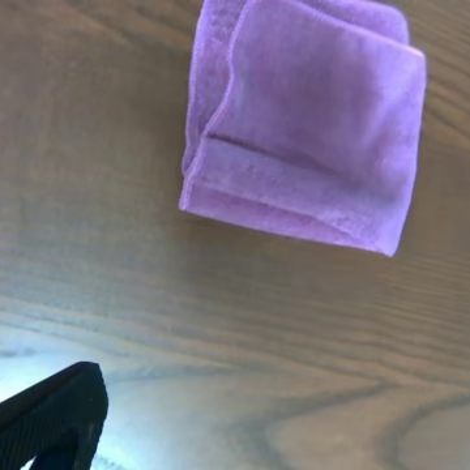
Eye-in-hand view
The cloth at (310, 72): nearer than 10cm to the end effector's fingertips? no
